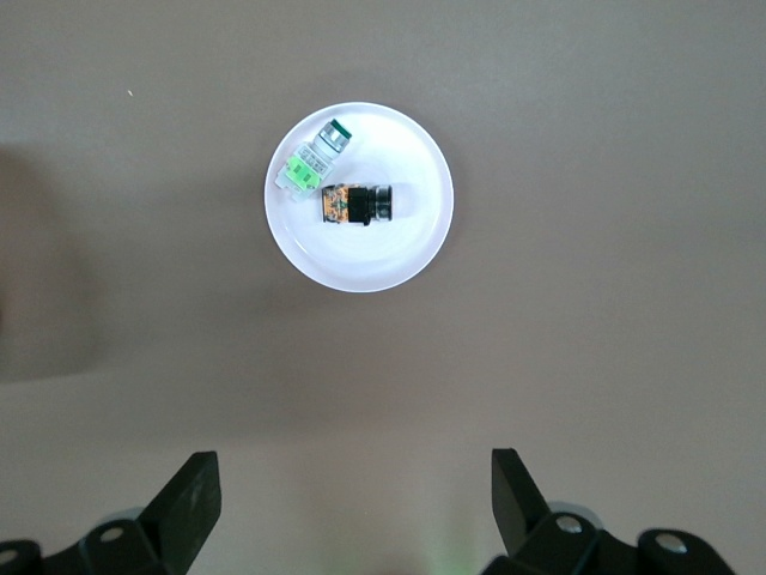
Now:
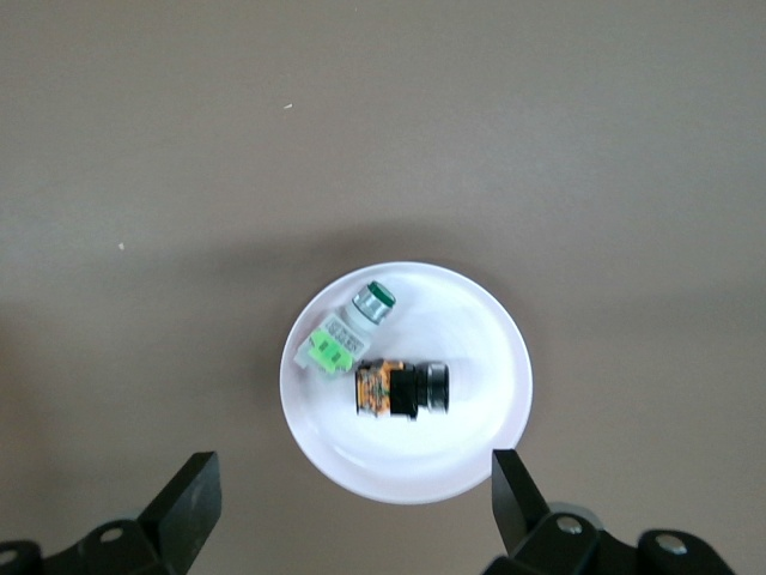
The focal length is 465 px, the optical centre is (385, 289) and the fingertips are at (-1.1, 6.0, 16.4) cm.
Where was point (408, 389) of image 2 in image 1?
[361, 202]
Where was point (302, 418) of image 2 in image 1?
[282, 228]
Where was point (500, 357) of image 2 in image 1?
[432, 183]
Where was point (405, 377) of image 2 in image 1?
[359, 193]
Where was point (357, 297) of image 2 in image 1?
[322, 131]
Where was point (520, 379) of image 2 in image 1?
[445, 199]
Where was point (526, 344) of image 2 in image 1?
[451, 173]
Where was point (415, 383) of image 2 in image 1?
[367, 198]
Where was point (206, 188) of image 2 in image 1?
[198, 42]
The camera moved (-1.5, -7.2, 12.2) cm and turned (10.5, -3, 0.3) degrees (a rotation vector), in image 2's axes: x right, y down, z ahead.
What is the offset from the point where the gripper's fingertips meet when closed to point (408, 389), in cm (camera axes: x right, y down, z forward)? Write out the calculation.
Same point in image 1: (361, 202)
Lens distortion: small
Corrected for the turn = (361, 202) rotated by (-10.5, 3, -0.3) degrees = (385, 288)
Parallax in y = 288 - 389 = -101 px
Pixels from centre = 288 - 289 = -1 px
Depth = (focal length × move down - pixels from centre × move ahead) / parallax = (465 × (-7.2) - (-1) × 12.2) / (-101) = (-3348 - (-12.2)) / (-101) = -3335.8 / (-101) = 33.0 cm
Right of the camera = (x - centre x) × depth / focal length = (408 - 385) × 33.0 / 465 = 1.6 cm
Down from the camera = (y - centre y) × depth / focal length = (389 - 289) × 33.0 / 465 = 7.1 cm
Offset = (right, down, depth) - fingertips = (1.6, 7.1, 33.0) - (-1.1, 6.0, 16.4) = (2.7, 1.1, 16.6) cm
Is that point where the fingertips would close? no
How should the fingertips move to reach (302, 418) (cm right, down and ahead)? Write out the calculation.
Same point in image 1: (282, 228)
Lens distortion: small
Corrected for the turn = (282, 228) rotated by (-10.5, 3, -0.3) degrees = (308, 314)
Parallax in y = 314 - 418 = -104 px
Pixels from centre = 314 - 289 = 25 px
Depth = (focal length × move down - pixels from centre × move ahead) / parallax = (465 × (-7.2) - 25 × 12.2) / (-104) = (-3348 - 305) / (-104) = -3653 / (-104) = 35.1 cm
Right of the camera = (x - centre x) × depth / focal length = (302 - 385) × 35.1 / 465 = -6.3 cm
Down from the camera = (y - centre y) × depth / focal length = (418 - 289) × 35.1 / 465 = 9.7 cm
Offset = (right, down, depth) - fingertips = (-6.3, 9.7, 35.1) - (-1.1, 6.0, 16.4) = (-5.2, 3.7, 18.7) cm
Is that point where the fingertips would close? no
